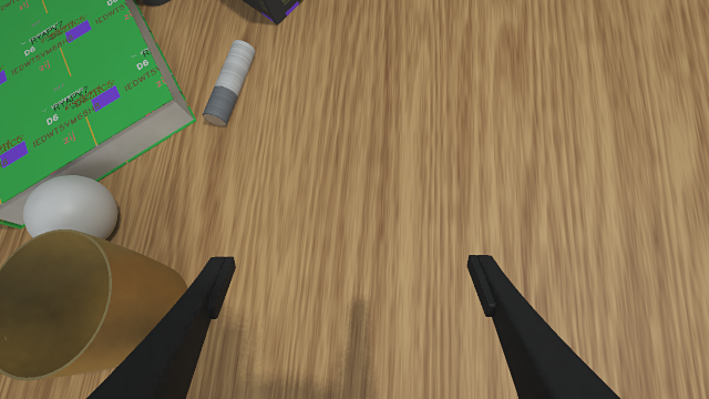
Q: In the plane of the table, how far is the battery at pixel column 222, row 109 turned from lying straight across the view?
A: ~74 degrees
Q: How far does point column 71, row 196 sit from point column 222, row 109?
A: ~11.1 centimeters
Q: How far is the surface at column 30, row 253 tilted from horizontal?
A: ~89 degrees
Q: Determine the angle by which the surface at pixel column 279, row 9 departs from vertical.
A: ~0 degrees
